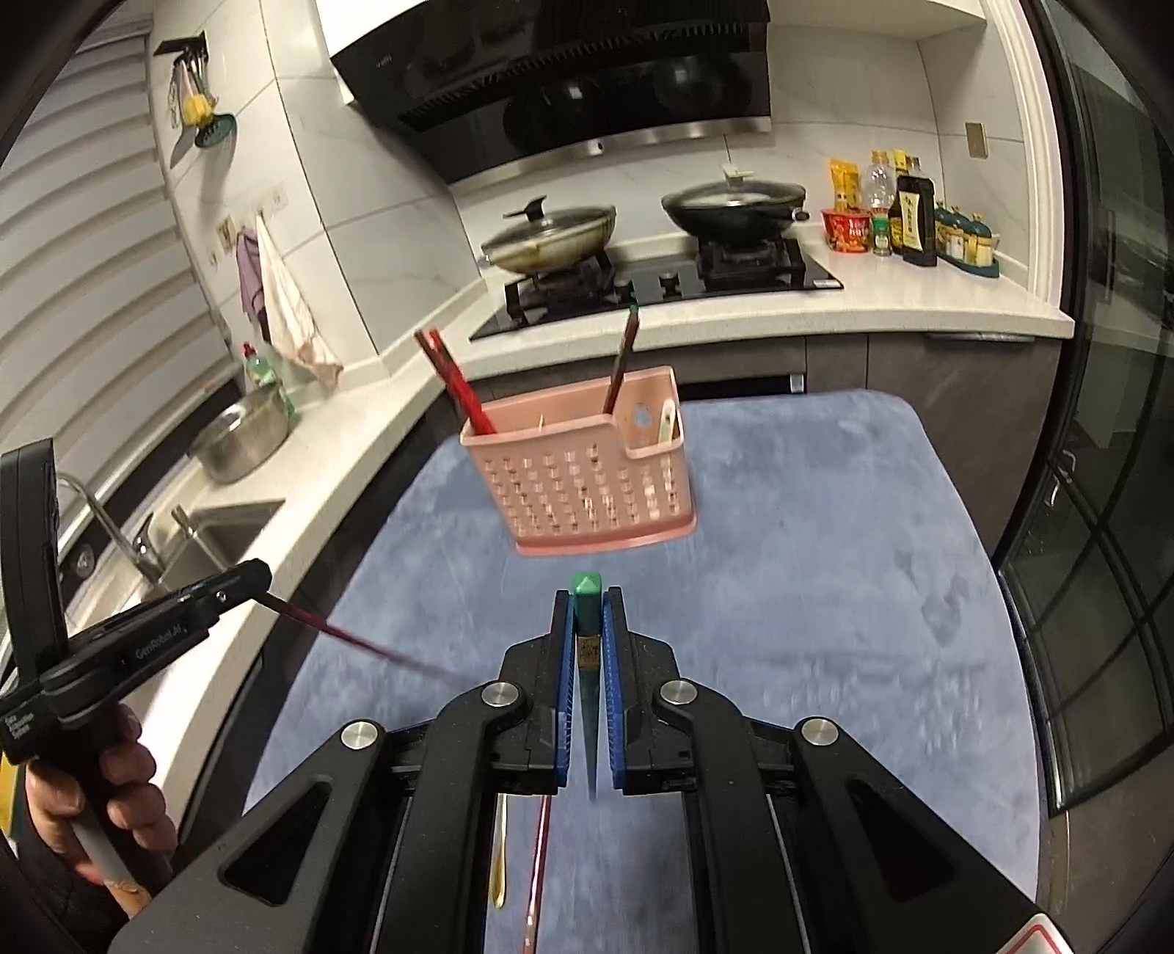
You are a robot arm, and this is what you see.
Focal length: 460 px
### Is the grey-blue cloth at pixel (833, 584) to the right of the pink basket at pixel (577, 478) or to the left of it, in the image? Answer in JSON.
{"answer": "right"}

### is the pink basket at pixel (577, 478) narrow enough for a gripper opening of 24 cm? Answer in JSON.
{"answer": true}

